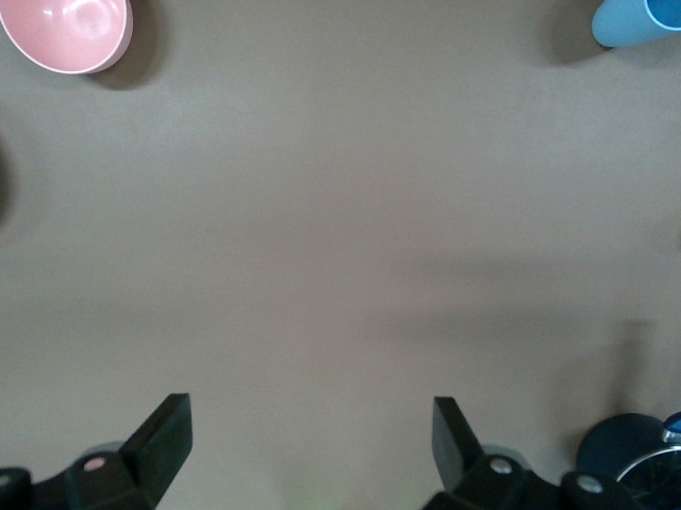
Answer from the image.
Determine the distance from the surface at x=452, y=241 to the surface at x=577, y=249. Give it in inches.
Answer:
approx. 6.7in
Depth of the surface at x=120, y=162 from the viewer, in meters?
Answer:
approx. 0.521m
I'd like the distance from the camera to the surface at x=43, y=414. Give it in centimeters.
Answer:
approx. 59.8cm
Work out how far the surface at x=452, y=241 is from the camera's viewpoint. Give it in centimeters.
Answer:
approx. 54.9cm
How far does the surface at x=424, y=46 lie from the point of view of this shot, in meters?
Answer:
approx. 0.497m
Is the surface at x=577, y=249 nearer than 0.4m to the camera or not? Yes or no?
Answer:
no
